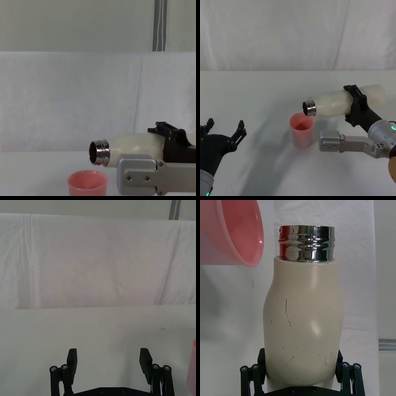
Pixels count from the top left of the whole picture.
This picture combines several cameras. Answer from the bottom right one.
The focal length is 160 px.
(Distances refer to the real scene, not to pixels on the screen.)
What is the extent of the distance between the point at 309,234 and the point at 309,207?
50.0 cm

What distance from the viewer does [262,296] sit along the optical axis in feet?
1.200

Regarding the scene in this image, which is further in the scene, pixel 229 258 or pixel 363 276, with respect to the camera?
pixel 363 276

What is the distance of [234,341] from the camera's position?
0.242 metres

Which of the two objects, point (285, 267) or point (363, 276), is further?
point (363, 276)

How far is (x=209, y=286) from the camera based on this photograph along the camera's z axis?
194 millimetres

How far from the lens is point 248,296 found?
0.299 meters

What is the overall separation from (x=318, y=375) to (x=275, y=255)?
409mm

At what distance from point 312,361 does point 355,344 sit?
1.415 ft

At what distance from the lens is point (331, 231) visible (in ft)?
0.353

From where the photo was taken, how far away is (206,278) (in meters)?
0.189

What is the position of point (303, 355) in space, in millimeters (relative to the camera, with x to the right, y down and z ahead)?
(4, 43, 119)

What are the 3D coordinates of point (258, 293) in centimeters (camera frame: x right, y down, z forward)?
(-8.5, -0.9, 34.2)

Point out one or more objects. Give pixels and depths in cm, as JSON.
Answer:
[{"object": "cup lid", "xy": [215, 233], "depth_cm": 9.4}, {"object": "thermos", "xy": [302, 323], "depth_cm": 11.0}]

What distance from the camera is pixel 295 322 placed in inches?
4.35

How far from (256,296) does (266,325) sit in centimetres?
22.3

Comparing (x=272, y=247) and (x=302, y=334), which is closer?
(x=302, y=334)

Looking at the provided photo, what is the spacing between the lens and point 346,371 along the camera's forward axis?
142 millimetres
